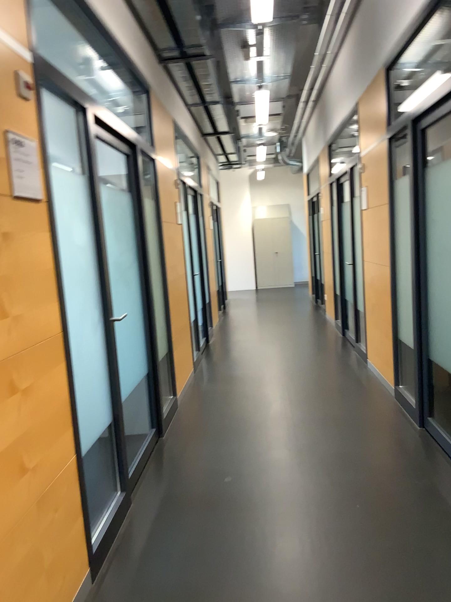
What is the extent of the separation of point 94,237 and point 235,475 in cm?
158

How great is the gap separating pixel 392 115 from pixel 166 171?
1.83 m

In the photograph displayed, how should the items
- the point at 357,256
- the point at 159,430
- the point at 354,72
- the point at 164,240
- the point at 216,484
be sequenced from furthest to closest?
the point at 357,256 → the point at 354,72 → the point at 164,240 → the point at 159,430 → the point at 216,484

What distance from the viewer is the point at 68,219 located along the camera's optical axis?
2.16 m

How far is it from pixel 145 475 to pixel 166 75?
374 cm

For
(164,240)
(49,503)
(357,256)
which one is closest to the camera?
(49,503)

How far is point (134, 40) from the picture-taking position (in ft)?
12.4

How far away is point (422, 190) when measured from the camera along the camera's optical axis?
316cm

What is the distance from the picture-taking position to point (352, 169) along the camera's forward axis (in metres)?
4.85

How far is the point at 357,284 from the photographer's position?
4.98 m

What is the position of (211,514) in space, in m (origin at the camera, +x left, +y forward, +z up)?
(0.08, 2.53, -1.09)

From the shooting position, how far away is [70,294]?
2.12m

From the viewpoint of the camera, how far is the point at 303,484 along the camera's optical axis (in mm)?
2775

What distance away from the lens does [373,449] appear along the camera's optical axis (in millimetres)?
3146

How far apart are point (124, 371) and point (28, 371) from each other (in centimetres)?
153

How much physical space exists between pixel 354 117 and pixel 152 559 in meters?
3.92

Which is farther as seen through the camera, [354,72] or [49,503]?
[354,72]

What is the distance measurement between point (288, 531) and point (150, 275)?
90.5 inches

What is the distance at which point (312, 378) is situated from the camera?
4727mm

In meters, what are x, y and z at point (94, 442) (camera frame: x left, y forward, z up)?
(0.61, 2.32, -0.66)

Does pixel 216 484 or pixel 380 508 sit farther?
pixel 216 484

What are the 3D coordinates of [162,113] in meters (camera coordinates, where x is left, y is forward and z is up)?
(0.58, 4.54, 1.69)

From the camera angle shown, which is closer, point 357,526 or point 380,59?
point 357,526
